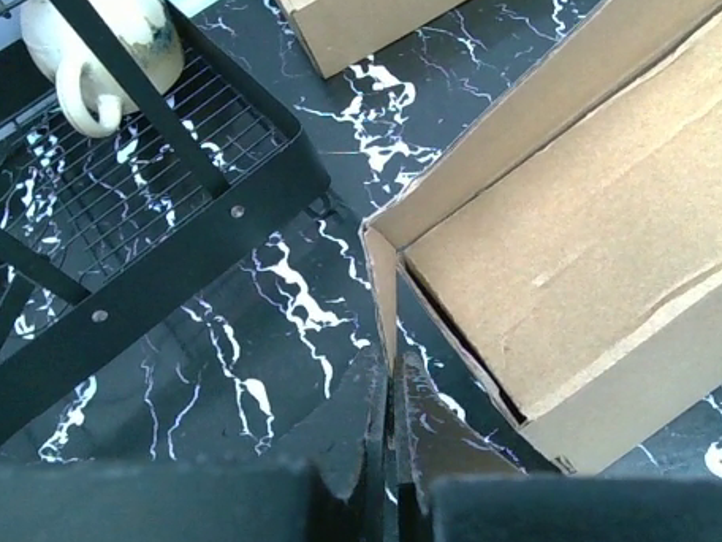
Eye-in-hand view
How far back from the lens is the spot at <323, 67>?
0.455m

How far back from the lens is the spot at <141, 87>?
0.290m

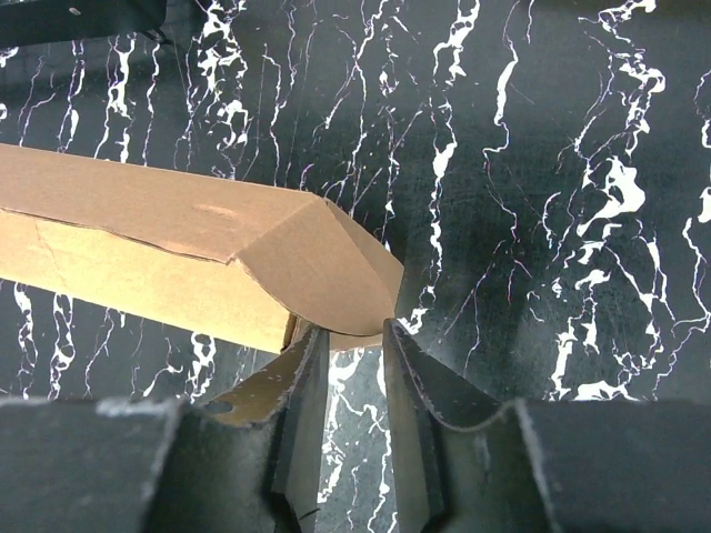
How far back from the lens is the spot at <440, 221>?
0.329m

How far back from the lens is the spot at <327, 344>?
0.143m

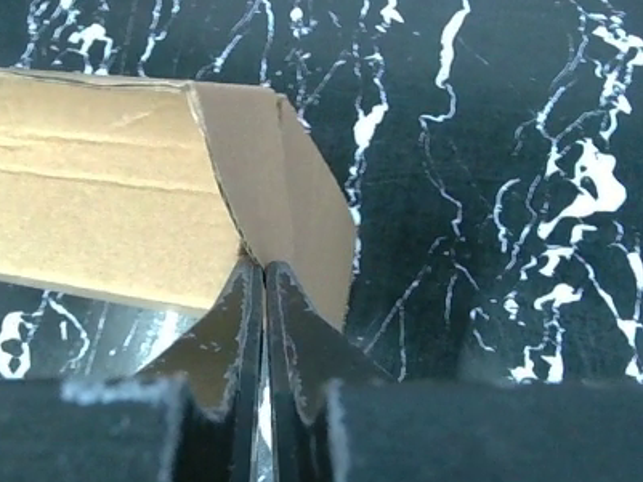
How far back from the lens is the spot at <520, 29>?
0.356m

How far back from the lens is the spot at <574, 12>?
0.354m

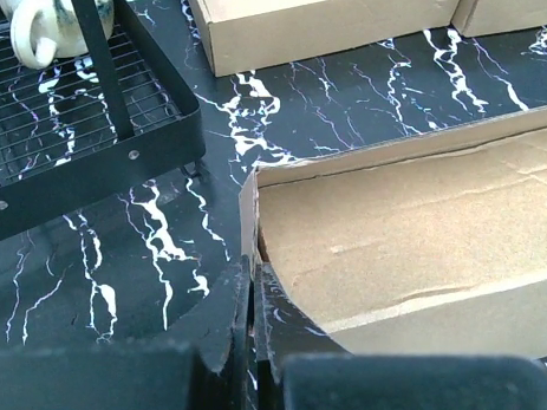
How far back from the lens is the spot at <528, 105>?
0.442m

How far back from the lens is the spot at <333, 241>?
0.160m

